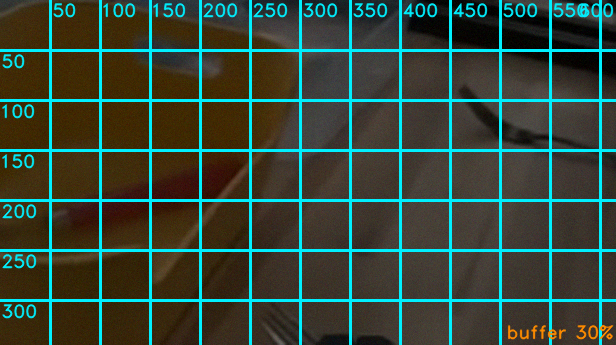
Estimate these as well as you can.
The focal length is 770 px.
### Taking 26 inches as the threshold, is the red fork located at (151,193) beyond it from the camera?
No

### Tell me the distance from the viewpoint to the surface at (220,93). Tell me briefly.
Looks like 15.3 inches.

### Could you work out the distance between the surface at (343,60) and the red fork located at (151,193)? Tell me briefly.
About 5.6 inches, straight-line.

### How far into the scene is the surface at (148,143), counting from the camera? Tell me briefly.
Close to 16.1 inches.

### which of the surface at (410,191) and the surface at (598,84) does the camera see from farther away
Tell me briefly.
It's the surface at (598,84).

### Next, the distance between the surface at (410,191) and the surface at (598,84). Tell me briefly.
roughly 9.8 inches

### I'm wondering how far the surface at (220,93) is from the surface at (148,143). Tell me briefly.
Looks like 2.0 inches.

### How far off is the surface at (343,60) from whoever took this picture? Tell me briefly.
The depth is 17.3 inches.

